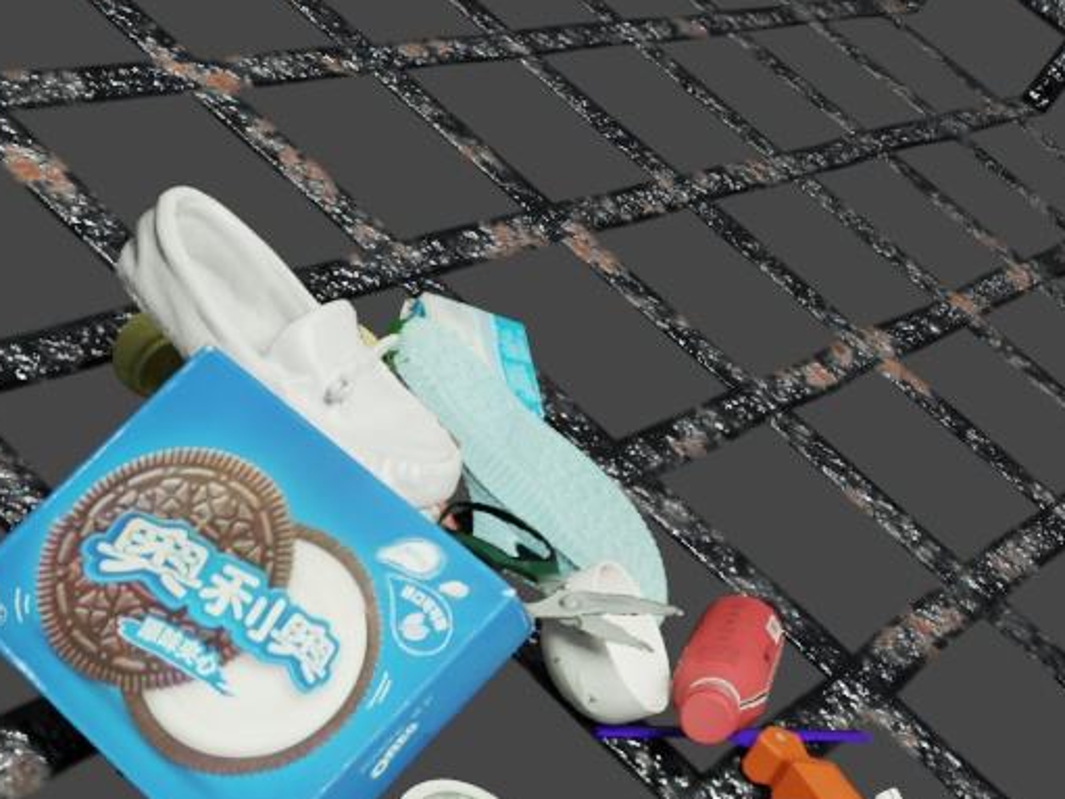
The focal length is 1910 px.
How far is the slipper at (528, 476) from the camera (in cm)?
131.1
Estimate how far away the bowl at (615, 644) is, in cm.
122.4
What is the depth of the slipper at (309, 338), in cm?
109.8
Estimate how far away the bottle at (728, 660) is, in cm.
125.3
